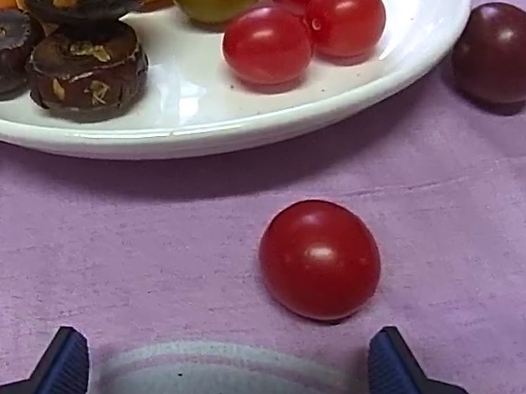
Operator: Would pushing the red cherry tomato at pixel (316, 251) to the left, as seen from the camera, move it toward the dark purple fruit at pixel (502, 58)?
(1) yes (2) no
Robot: 2
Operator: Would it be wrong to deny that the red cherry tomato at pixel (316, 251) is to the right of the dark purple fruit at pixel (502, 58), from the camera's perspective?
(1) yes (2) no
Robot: 2
